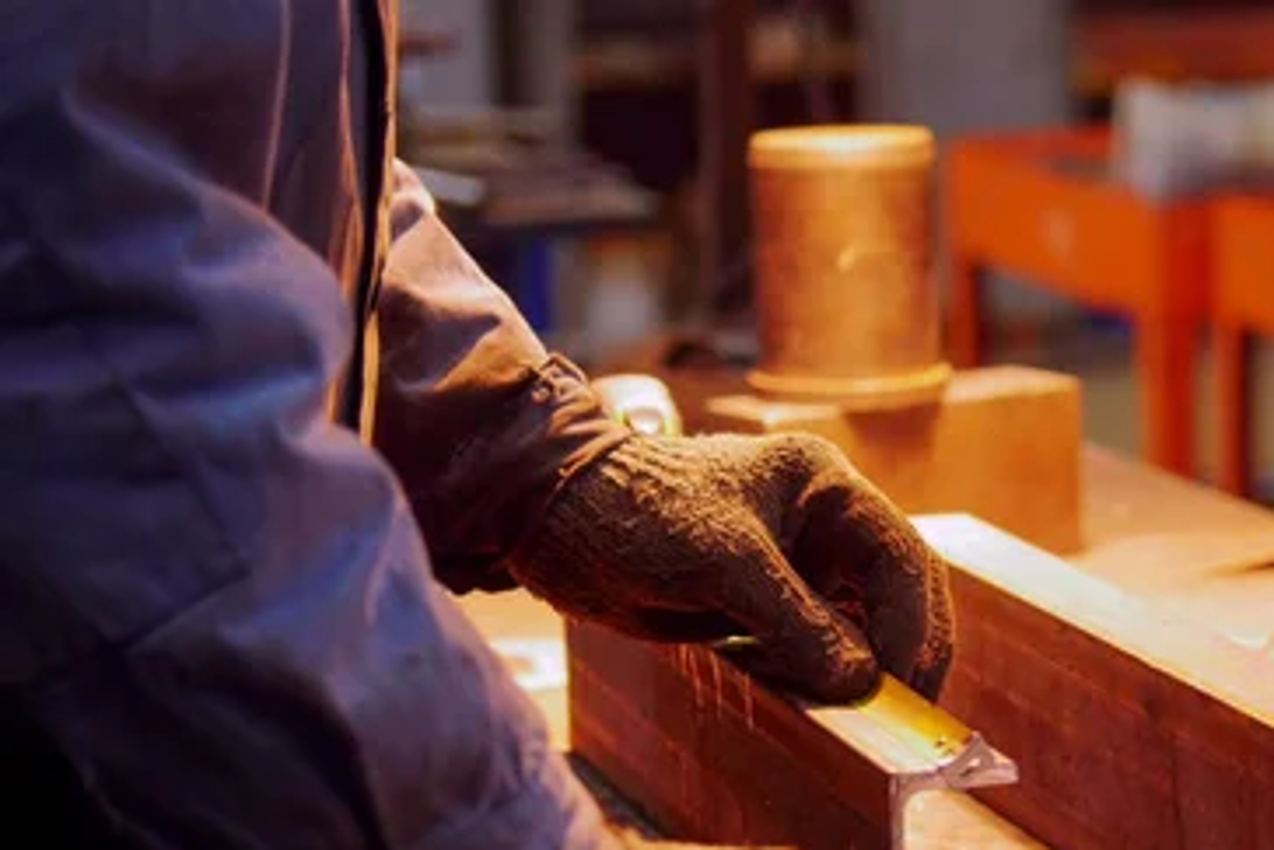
the grey work glove at 750,561 camera range:
166cm.
the grey work glove at 750,561 width, estimated:
9cm.
